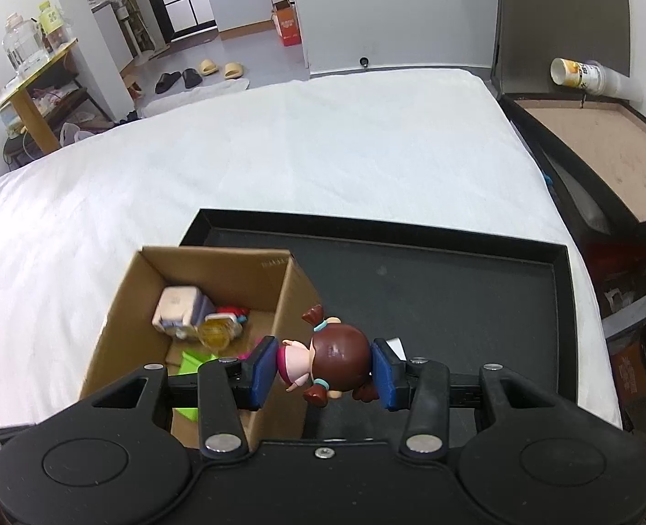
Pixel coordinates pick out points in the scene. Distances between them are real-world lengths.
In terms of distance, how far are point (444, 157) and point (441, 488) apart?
434 mm

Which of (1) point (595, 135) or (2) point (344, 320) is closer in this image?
(2) point (344, 320)

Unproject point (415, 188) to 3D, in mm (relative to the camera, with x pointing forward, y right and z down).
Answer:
(391, 110, -89)

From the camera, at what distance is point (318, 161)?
446 mm

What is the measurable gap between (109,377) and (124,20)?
3.293 m

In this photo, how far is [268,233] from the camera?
37.5cm

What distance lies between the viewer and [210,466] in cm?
5.0

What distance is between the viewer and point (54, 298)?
1.246 feet

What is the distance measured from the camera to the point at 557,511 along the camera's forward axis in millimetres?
32

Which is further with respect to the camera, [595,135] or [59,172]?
[59,172]

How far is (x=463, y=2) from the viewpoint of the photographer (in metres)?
1.074

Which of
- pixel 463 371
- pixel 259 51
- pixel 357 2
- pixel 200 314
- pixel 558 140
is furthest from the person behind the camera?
pixel 259 51

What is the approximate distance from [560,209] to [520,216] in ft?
0.448

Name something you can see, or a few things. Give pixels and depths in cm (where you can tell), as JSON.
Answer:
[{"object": "white charger", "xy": [395, 346]}, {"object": "wooden table", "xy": [17, 93]}, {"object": "tipped cup", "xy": [585, 75], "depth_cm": 46.8}, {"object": "white bed", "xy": [315, 144], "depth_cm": 47.2}, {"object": "brown board", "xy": [599, 144], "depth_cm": 43.0}, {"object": "black tray", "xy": [452, 290], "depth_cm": 30.4}]

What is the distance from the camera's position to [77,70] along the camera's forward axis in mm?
1176

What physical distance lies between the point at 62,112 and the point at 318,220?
155.2 centimetres

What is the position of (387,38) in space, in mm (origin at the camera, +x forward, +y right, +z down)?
(1289, 294, -1019)

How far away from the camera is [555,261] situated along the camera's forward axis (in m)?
0.290
